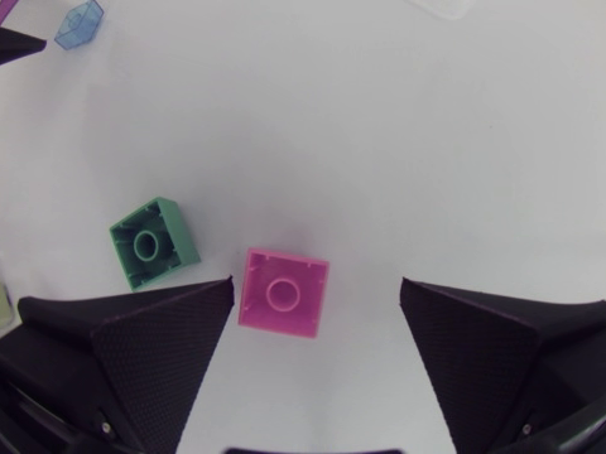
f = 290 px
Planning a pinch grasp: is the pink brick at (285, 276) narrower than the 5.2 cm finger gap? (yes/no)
yes
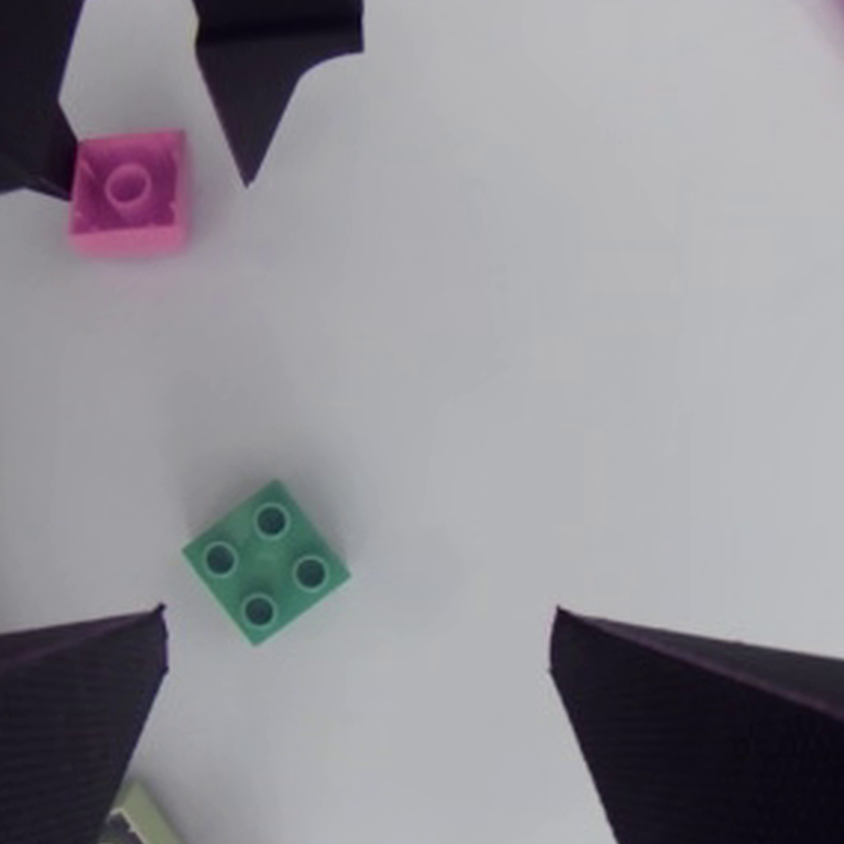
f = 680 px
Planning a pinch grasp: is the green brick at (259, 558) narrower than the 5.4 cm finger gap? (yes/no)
yes
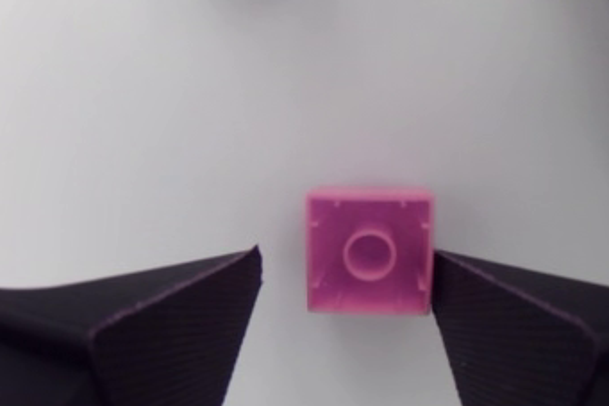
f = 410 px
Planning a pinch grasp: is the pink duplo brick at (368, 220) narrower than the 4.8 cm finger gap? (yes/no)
yes
